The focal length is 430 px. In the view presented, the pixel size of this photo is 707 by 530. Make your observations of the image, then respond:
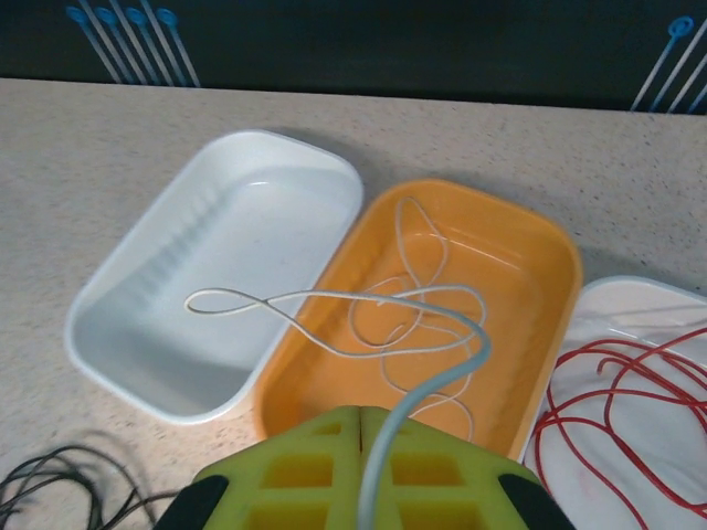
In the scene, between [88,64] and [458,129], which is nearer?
[458,129]

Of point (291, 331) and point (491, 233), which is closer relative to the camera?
point (291, 331)

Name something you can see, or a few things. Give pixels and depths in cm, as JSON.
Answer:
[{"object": "orange tray", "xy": [552, 277], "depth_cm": 32.9}, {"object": "white tray", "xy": [652, 304], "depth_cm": 30.4}]

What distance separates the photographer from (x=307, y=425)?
0.08 meters

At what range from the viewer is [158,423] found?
13.51 inches

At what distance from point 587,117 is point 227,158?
37.2 centimetres

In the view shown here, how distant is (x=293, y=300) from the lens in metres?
0.38

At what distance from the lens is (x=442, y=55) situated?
0.44m

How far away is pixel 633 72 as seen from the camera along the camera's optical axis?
1.387 ft

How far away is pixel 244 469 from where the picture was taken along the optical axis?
0.07 meters

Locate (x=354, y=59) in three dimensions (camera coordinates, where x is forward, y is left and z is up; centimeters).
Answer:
(46.4, 0.1, 22.7)

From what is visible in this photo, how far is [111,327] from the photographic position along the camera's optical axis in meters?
0.35

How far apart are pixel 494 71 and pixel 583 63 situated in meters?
0.09

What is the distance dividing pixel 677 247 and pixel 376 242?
0.27 meters

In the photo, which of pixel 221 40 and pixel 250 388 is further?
pixel 221 40

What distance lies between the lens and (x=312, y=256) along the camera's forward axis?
0.40m

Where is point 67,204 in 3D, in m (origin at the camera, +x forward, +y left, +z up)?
(0.458, 0.307, 0.069)

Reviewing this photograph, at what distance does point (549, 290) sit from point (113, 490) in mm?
366
